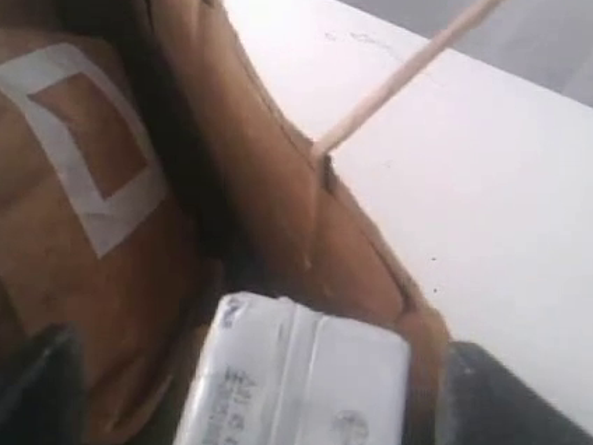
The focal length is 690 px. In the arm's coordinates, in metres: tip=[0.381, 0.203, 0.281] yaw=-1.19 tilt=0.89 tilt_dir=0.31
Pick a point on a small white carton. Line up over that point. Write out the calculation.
Small white carton: pixel (290, 433)
Where the gripper would land: (252, 414)
Gap right in the picture ≈ 0.008 m
Gap up in the picture ≈ -0.003 m
Picture right, in the arm's axes = (cos(yaw), sin(yaw)) = (cos(-1.19), sin(-1.19)) = (0.372, -0.928)
Picture up, in the arm's axes = (-sin(yaw), cos(yaw)) = (0.928, 0.372)
Move = gap right × picture right + gap up × picture up = 0.008 × (0.372, -0.928) + (-0.003) × (0.928, 0.372) = (0.000, -0.009) m
Goal = tip + move = (0.381, 0.203) + (0.000, -0.009) = (0.381, 0.194) m
Distance to move = √(0.000² + (-0.009)²) = 0.009 m
Lined up already (within 0.02 m)? 0.009 < 0.02, so yes
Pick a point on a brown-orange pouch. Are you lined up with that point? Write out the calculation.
Brown-orange pouch: pixel (4, 205)
Where the gripper would land: (252, 414)
Gap right in the picture ≈ -0.065 m
Gap up in the picture ≈ 0.058 m
Picture right, in the arm's axes = (cos(yaw), sin(yaw)) = (cos(-1.19), sin(-1.19)) = (0.372, -0.928)
Picture up, in the arm's axes = (-sin(yaw), cos(yaw)) = (0.928, 0.372)
Move = gap right × picture right + gap up × picture up = -0.065 × (0.372, -0.928) + 0.058 × (0.928, 0.372) = (0.030, 0.082) m
Goal = tip + move = (0.381, 0.203) + (0.030, 0.082) = (0.411, 0.285) m
Distance to move = √(0.030² + 0.082²) = 0.087 m
Lined up (within 0.02 m)? 0.087 ≥ 0.02, so no
